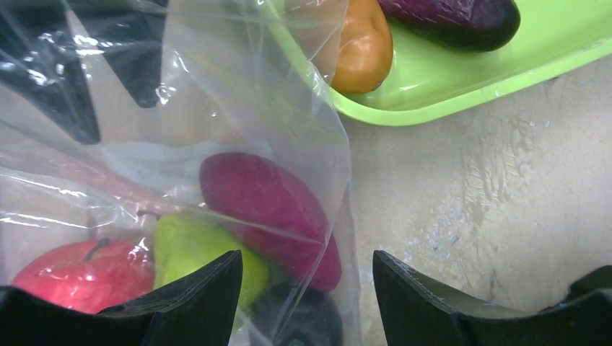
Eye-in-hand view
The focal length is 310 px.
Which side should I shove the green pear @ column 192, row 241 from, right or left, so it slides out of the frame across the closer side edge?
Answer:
right
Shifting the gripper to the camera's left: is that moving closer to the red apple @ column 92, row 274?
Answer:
yes
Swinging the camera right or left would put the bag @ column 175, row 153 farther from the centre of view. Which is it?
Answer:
right
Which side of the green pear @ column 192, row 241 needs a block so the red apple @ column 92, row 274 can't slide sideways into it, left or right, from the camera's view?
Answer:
left
